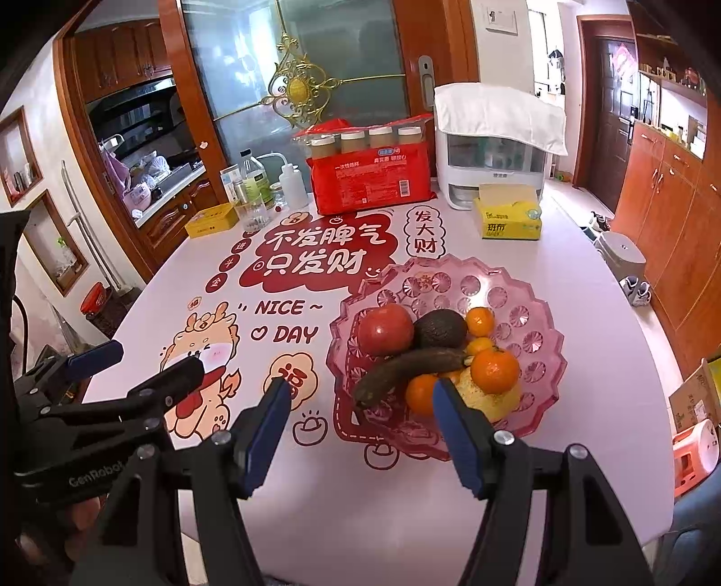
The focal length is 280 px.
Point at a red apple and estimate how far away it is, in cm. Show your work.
Location: (386, 328)
Opposite edges: (357, 333), (413, 326)
Size in the image = sqrt((413 - 357)**2 + (333 - 326)**2) = 56 px
True size ~ 6.3 cm
Distance = focal length * true size / size in the image = 280 * 6.3 / 56 = 31.5 cm
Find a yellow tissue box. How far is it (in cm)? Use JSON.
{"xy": [219, 218], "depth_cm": 69.8}
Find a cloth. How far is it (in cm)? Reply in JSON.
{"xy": [467, 108], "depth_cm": 40.0}
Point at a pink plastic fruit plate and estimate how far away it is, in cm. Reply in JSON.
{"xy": [424, 286], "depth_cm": 38.3}
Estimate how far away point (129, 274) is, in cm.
116.9
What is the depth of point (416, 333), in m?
0.327
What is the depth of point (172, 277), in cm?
61.3
